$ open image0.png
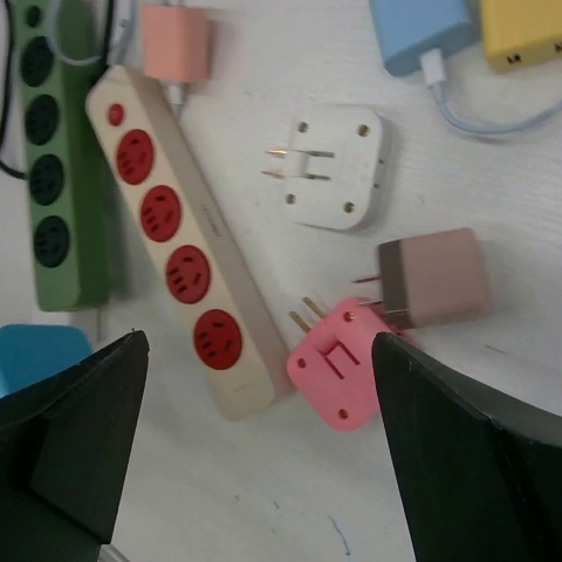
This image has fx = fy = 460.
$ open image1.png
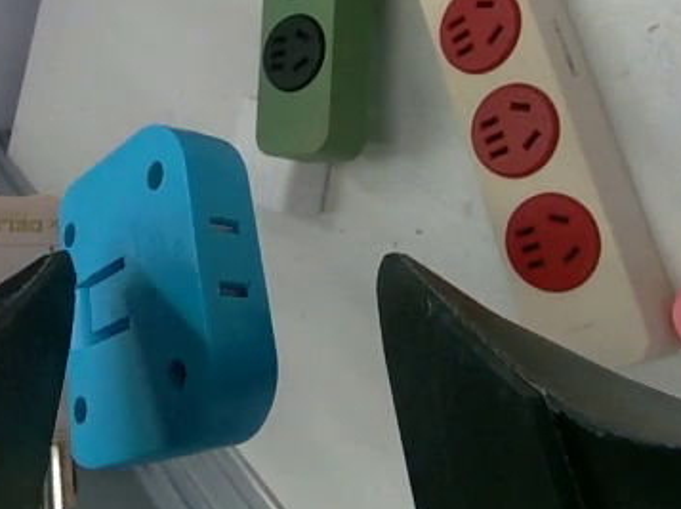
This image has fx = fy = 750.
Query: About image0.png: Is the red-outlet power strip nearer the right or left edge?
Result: Left.
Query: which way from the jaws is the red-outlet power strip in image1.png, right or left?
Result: Right.
